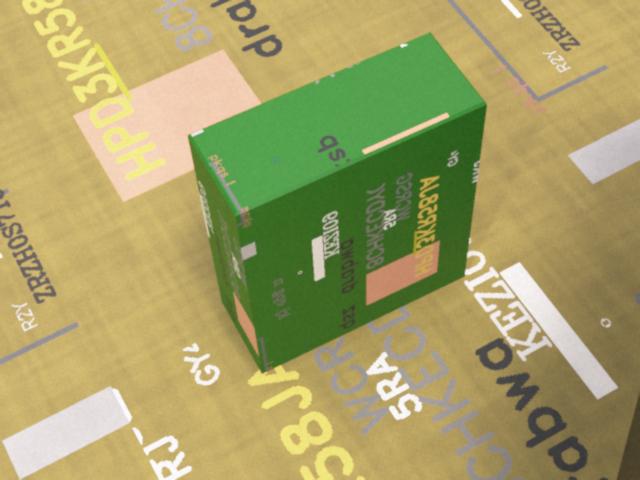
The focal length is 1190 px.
Input: Hey, which is nearer the camera, the point at [606, 123] or the box seen at [341, 198]?
Output: The box seen at [341, 198]
Input: Between the point at [198, 221] and the point at [339, 226], which is further from where the shot was taken?
Output: The point at [198, 221]
Input: If I'm looking through this camera, how far away is the point at [259, 198]? A rough figure will do. Write numbers in words.
Output: Three hundred one millimetres
Input: What's the distance from my viewpoint to the point at [120, 1]? A rough figure will do. Write numbers in words.
Output: Four hundred sixty-six millimetres
